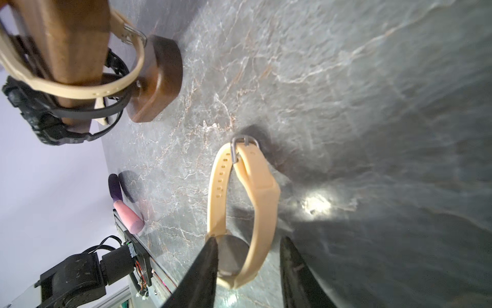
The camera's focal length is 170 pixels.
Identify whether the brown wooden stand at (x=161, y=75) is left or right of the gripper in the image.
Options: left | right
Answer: left
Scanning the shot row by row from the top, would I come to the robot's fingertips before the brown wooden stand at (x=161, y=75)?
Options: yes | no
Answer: no
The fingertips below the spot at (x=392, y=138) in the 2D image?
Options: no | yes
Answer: yes
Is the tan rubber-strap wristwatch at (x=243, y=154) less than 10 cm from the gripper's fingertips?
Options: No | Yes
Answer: Yes
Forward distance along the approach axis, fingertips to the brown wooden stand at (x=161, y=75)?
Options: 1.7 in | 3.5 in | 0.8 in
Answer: 3.5 in
